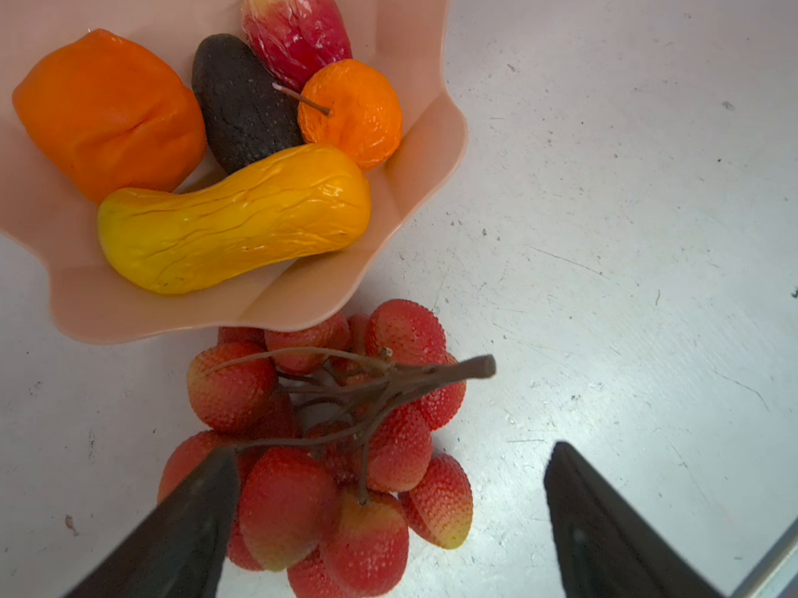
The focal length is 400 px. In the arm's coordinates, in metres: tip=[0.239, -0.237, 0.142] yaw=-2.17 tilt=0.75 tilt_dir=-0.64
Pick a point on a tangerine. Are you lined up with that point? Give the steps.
Tangerine: pixel (354, 113)
Spot straight below the gripper: (375, 435)
Error right in the image ≈ -0.010 m
Error up in the image ≈ 0.136 m
Image right, in the arm's axes = (cos(yaw), sin(yaw)) = (cos(-2.17), sin(-2.17)) = (-0.564, -0.826)
Image up, in the arm's axes = (-sin(yaw), cos(yaw)) = (0.826, -0.564)
Move = error right × image right + error up × image up = -0.010 × (-0.564, -0.826) + 0.136 × (0.826, -0.564) = (0.118, -0.068) m
Goal = tip + move = (0.239, -0.237) + (0.118, -0.068) = (0.357, -0.305) m
Distance to move = √(0.118² + (-0.068)²) = 0.136 m
Lined up (within 0.02 m)? 0.136 ≥ 0.02, so no
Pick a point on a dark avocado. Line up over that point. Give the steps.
Dark avocado: pixel (238, 101)
Spot straight below the gripper: (375, 435)
Error right in the image ≈ -0.070 m
Error up in the image ≈ 0.147 m
Image right, in the arm's axes = (cos(yaw), sin(yaw)) = (cos(-2.17), sin(-2.17)) = (-0.564, -0.826)
Image up, in the arm's axes = (-sin(yaw), cos(yaw)) = (0.826, -0.564)
Move = error right × image right + error up × image up = -0.070 × (-0.564, -0.826) + 0.147 × (0.826, -0.564) = (0.161, -0.025) m
Goal = tip + move = (0.239, -0.237) + (0.161, -0.025) = (0.400, -0.262) m
Distance to move = √(0.161² + (-0.025)²) = 0.163 m
Lined up before moving (within 0.02 m)? 0.163 ≥ 0.02, so no
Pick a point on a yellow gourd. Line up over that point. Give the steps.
Yellow gourd: pixel (232, 218)
Spot straight below the gripper: (375, 435)
Error right in the image ≈ -0.062 m
Error up in the image ≈ 0.081 m
Image right, in the arm's axes = (cos(yaw), sin(yaw)) = (cos(-2.17), sin(-2.17)) = (-0.564, -0.826)
Image up, in the arm's axes = (-sin(yaw), cos(yaw)) = (0.826, -0.564)
Move = error right × image right + error up × image up = -0.062 × (-0.564, -0.826) + 0.081 × (0.826, -0.564) = (0.102, 0.006) m
Goal = tip + move = (0.239, -0.237) + (0.102, 0.006) = (0.341, -0.231) m
Distance to move = √(0.102² + 0.006²) = 0.102 m
Lined up before moving (within 0.02 m)? 0.102 ≥ 0.02, so no
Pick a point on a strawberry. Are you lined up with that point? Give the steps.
Strawberry: pixel (294, 28)
Spot straight below the gripper: (375, 435)
Error right in the image ≈ -0.044 m
Error up in the image ≈ 0.188 m
Image right, in the arm's axes = (cos(yaw), sin(yaw)) = (cos(-2.17), sin(-2.17)) = (-0.564, -0.826)
Image up, in the arm's axes = (-sin(yaw), cos(yaw)) = (0.826, -0.564)
Move = error right × image right + error up × image up = -0.044 × (-0.564, -0.826) + 0.188 × (0.826, -0.564) = (0.180, -0.070) m
Goal = tip + move = (0.239, -0.237) + (0.180, -0.070) = (0.419, -0.307) m
Distance to move = √(0.180² + (-0.070)²) = 0.193 m
Lined up (within 0.02 m)? 0.193 ≥ 0.02, so no
